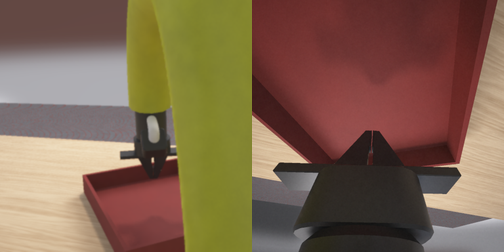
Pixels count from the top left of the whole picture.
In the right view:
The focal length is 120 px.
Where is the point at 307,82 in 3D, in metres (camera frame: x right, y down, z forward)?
(-0.084, -0.051, 0.138)

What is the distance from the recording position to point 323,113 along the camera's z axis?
16.5cm

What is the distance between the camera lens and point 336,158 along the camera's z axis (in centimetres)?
23.6

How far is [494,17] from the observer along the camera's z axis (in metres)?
0.097

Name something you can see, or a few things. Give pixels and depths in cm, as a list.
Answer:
- tray [368, 71]: 12.6 cm

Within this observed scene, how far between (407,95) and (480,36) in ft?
0.247

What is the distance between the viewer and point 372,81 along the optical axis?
133 mm

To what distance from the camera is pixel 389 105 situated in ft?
0.499

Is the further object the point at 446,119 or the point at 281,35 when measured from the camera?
the point at 446,119

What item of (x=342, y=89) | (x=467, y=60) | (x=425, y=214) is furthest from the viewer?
(x=342, y=89)

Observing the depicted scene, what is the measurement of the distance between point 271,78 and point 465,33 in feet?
0.659

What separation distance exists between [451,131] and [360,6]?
171mm

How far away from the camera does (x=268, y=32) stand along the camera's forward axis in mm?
109

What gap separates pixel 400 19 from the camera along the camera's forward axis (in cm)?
9.9

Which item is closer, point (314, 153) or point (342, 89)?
point (342, 89)

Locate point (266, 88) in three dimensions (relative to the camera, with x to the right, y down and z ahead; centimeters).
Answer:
(-13.8, -4.7, 14.5)

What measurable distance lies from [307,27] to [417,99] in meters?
0.134

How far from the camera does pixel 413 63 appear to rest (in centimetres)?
11.9
